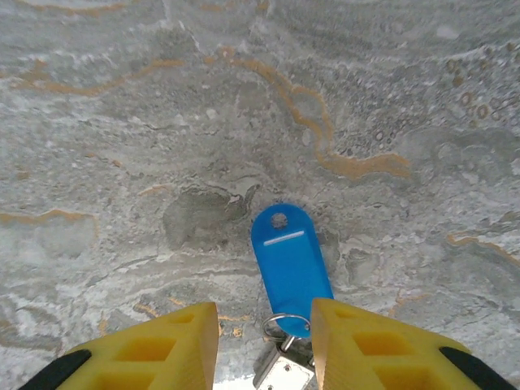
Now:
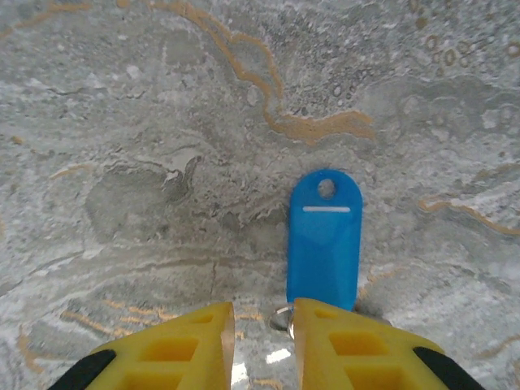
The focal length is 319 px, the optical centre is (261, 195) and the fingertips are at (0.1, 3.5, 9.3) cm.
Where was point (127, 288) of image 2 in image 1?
[189, 289]
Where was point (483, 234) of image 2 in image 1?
[508, 270]
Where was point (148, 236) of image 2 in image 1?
[210, 248]
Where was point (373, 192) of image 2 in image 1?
[405, 225]
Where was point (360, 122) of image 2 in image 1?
[398, 163]
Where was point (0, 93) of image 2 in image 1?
[109, 126]
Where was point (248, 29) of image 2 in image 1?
[307, 83]
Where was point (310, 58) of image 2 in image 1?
[358, 108]
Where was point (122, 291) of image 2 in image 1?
[184, 291]
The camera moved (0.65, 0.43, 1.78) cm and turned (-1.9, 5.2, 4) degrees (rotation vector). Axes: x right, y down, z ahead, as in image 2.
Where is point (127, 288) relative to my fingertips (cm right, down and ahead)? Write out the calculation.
Same point in image 1: (189, 289)
Lens distortion: small
Without the rotation = (189, 289) rotated by (1.9, -5.2, -4) degrees = (165, 286)
Disparity in x = 165 - 127 = 38 px
Pixels from centre = 165 - 261 = -96 px
Depth = (focal length · move right - pixels from centre · move ahead) / disparity = (319 · 0.65 - (-96) · 1.78) / 38 = (207.35 - (-170.88)) / 38 = 378.23 / 38 = 10.0 cm
Right of the camera = (x - centre x) · depth / focal length = (127 - 261) · 10.0 / 319 = -4.2 cm
Down from the camera = (y - centre y) · depth / focal length = (288 - 195) · 10.0 / 319 = 2.9 cm
Offset = (right, down, depth) - fingertips = (-4.2, 2.9, 10.0) - (0.1, 3.5, 9.3) = (-4.3, -0.6, 0.7) cm
Between the fingers? maybe
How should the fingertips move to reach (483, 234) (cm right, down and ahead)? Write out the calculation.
Same point in image 1: (508, 270)
Lens distortion: small
Without the rotation = (508, 270) rotated by (1.9, -5.2, -4) degrees = (467, 239)
Disparity in x = 467 - 483 = -16 px
Pixels from centre = 467 - 261 = 206 px
Depth = (focal length · move right - pixels from centre · move ahead) / disparity = (319 · 0.65 - 206 · 1.78) / (-16) = (207.35 - 366.68) / (-16) = -159.33 / (-16) = 10.0 cm
Right of the camera = (x - centre x) · depth / focal length = (483 - 261) · 10.0 / 319 = 7.0 cm
Down from the camera = (y - centre y) · depth / focal length = (234 - 195) · 10.0 / 319 = 1.2 cm
Offset = (right, down, depth) - fingertips = (7.0, 1.2, 10.0) - (0.1, 3.5, 9.3) = (6.9, -2.3, 0.7) cm
Between the fingers? no
